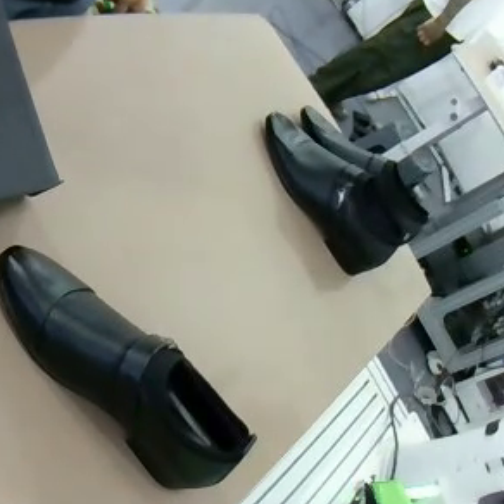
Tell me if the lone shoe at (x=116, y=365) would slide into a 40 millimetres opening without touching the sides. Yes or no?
No
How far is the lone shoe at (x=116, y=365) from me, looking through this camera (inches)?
It's about 19.7 inches away.
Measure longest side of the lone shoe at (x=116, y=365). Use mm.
I make the lone shoe at (x=116, y=365) about 269 millimetres.
